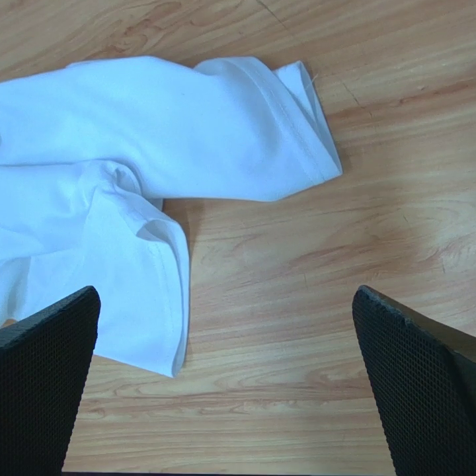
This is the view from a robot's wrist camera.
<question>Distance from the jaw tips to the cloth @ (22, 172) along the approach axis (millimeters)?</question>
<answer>The cloth @ (22, 172): 187mm.</answer>
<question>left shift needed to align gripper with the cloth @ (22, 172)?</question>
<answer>yep</answer>
